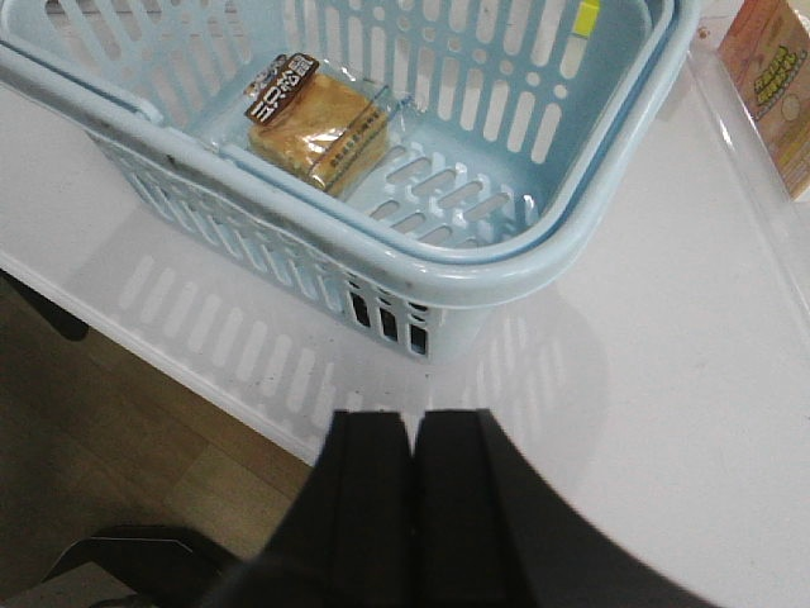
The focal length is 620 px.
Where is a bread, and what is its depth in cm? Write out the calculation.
Position in the image: (327, 138)
Edge pixels: (287, 105), (368, 170)
Span in pixels = sqrt((368 - 287)**2 + (170 - 105)**2) = 104 px
Real span ~ 7.0 cm
Distance = focal length * real span / span in pixels = 620 * 7.0 / 104 = 41.7 cm
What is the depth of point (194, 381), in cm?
39.9
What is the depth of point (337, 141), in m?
0.423
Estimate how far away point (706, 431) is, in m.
0.386
